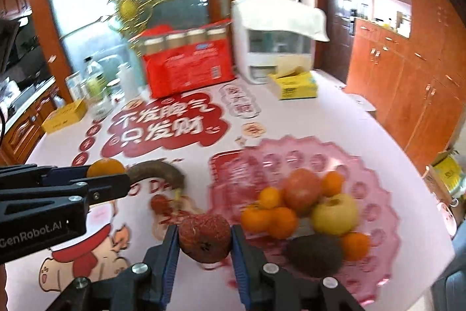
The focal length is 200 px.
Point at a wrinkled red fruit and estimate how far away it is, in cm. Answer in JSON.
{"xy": [204, 238], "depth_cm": 10.3}
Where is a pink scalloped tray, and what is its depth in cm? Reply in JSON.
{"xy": [375, 188], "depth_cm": 22.5}
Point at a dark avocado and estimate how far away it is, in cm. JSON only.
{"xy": [314, 254], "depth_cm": 19.4}
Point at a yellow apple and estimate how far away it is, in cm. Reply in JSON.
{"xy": [334, 214], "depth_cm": 21.3}
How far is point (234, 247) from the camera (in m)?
0.102
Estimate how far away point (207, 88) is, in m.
0.612
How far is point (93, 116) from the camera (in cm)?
57.9
